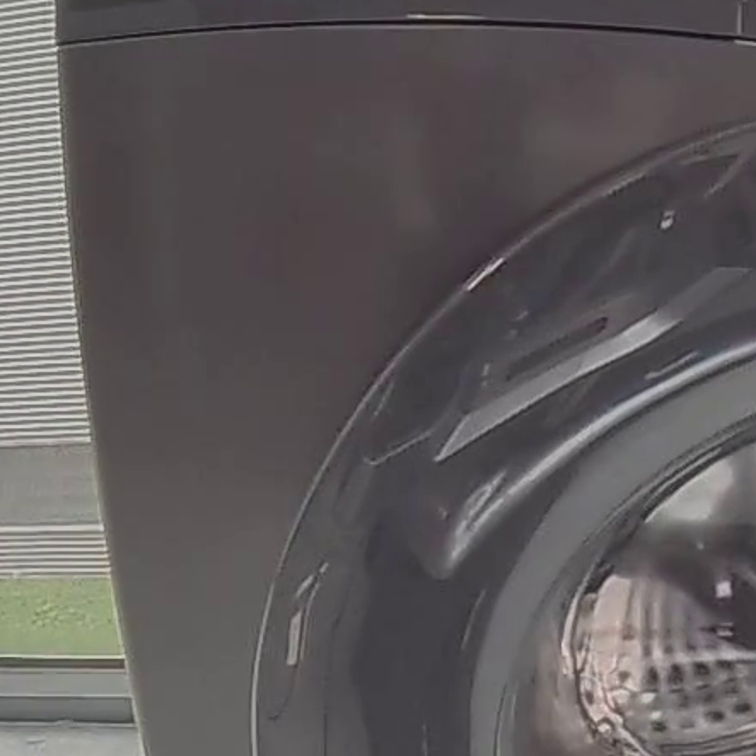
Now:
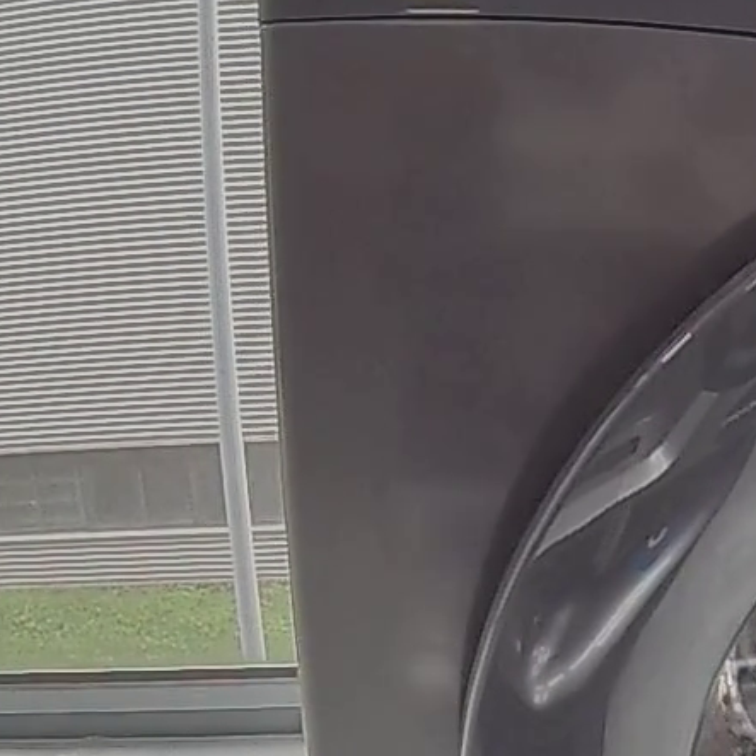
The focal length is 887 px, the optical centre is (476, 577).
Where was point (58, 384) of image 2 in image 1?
[36, 375]
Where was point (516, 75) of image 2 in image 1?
[304, 78]
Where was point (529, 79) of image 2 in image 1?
[317, 81]
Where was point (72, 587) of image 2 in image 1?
[48, 574]
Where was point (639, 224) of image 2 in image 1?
[430, 218]
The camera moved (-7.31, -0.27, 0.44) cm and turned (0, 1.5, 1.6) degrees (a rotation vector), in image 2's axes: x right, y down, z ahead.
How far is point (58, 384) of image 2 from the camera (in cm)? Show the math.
Same point in image 1: (36, 375)
Lens distortion: too large to triangulate
Estimated depth ≈ 98.6 cm
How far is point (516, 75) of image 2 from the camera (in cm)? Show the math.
Same point in image 1: (304, 78)
Lens distortion: too large to triangulate
Estimated depth ≈ 23.6 cm
